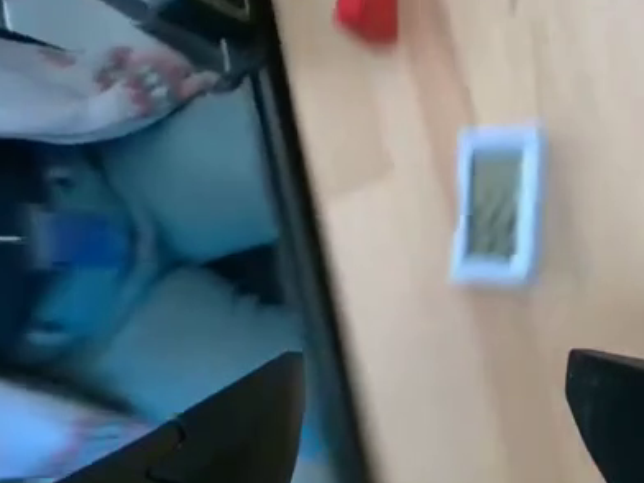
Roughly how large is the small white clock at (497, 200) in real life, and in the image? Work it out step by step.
Actual size ≈ 6.5 cm
Endpoints: (493, 284), (502, 127)
Size in the image = sqrt((502 - 493)^2 + (284 - 127)^2) = 157 px
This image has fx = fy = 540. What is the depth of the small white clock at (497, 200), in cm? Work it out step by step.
Depth = focal length * actual size / size in the image = 540 * 6.5 / 157 = 22.4 cm
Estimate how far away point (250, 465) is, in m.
0.077
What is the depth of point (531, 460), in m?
0.233
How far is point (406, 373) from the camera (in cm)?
26.2
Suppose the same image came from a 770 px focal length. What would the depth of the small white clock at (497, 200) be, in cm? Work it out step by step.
Depth = focal length * actual size / size in the image = 770 * 6.5 / 157 = 31.9 cm
